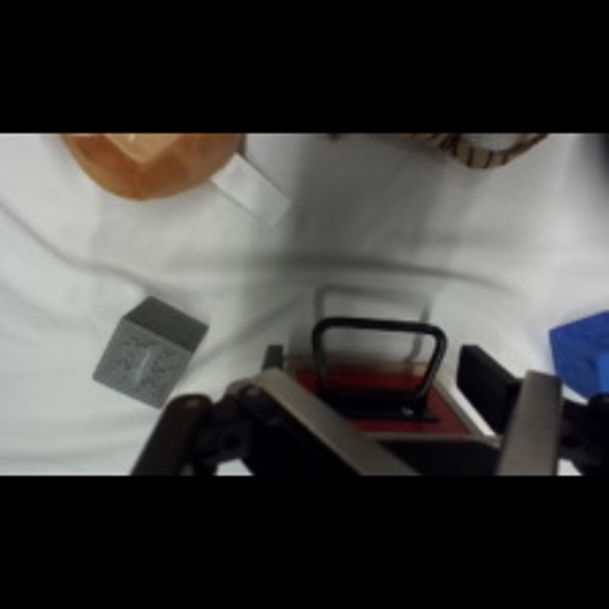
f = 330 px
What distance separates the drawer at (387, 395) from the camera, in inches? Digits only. 10.3
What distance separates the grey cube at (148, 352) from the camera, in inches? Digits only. 9.5
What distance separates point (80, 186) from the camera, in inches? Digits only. 9.8
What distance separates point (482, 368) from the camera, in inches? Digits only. 5.0
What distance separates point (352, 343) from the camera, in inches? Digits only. 11.8
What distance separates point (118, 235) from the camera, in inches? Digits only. 10.3
